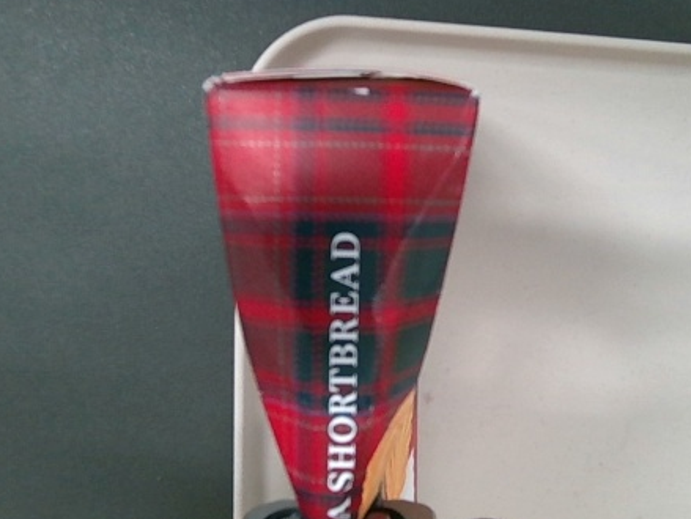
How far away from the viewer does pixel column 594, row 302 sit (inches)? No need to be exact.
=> 9in
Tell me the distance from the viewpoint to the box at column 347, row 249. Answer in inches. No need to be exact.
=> 3in
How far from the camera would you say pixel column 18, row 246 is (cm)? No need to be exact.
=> 22cm
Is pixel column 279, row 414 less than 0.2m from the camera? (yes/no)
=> yes
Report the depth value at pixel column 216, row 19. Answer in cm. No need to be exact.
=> 20cm
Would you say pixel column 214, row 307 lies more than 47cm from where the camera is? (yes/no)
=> no
